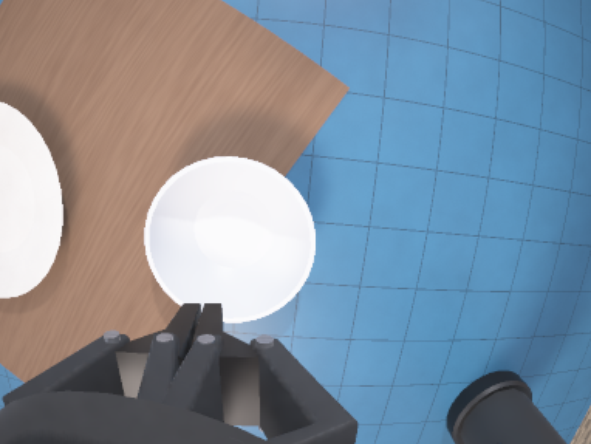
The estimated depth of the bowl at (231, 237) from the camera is 11 inches.
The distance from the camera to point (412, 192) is 11 inches.
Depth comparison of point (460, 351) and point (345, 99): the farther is point (460, 351).
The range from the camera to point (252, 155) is 10 inches.
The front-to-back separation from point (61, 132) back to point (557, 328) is 3 inches.
